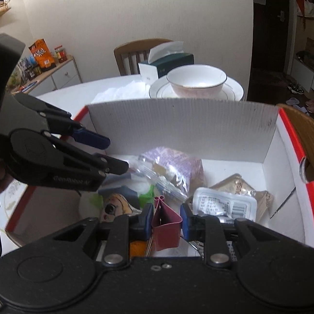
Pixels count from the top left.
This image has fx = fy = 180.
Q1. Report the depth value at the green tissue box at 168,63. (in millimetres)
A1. 437

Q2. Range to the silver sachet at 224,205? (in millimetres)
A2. 170

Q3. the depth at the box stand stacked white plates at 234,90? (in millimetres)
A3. 341

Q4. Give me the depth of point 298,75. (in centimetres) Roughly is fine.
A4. 182

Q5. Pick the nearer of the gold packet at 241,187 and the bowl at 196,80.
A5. gold packet

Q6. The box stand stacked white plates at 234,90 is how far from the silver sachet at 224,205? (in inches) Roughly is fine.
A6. 11

